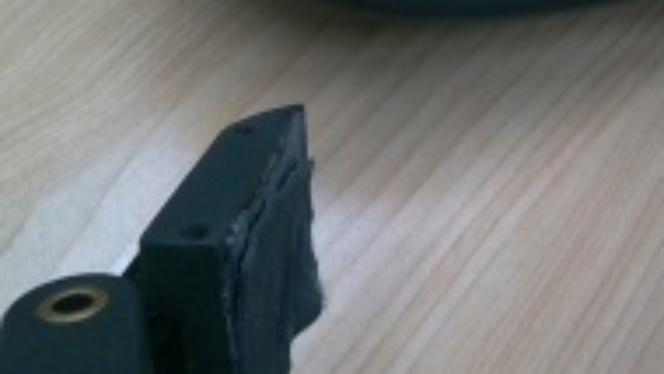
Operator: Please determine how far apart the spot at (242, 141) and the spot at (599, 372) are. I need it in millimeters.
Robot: ~112mm.
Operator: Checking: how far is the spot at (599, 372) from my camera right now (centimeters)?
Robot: ~16.7cm.
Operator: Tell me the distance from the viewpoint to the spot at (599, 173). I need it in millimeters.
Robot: ~192mm.
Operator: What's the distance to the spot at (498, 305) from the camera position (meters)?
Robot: ~0.170m.
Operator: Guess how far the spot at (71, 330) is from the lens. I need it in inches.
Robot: ~2.8in.
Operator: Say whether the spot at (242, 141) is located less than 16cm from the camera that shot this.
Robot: Yes.
